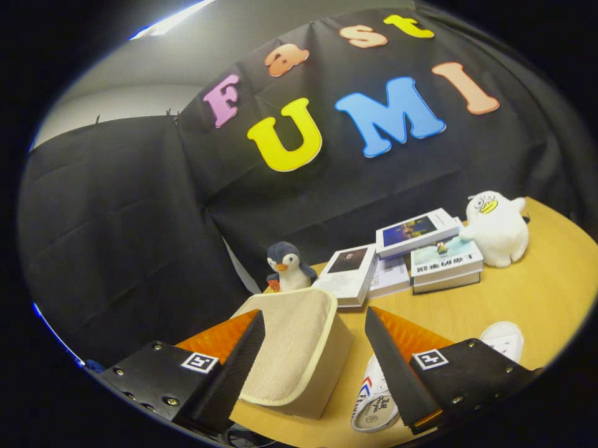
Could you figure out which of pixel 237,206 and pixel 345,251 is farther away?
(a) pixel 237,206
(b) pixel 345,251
a

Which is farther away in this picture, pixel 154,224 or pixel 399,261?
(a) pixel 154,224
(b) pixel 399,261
a

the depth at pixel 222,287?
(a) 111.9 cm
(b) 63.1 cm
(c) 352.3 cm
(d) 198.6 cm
a

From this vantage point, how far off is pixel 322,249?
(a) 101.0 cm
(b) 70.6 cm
a

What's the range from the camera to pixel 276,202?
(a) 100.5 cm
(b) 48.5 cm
a

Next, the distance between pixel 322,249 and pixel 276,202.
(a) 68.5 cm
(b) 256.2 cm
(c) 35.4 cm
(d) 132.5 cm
c

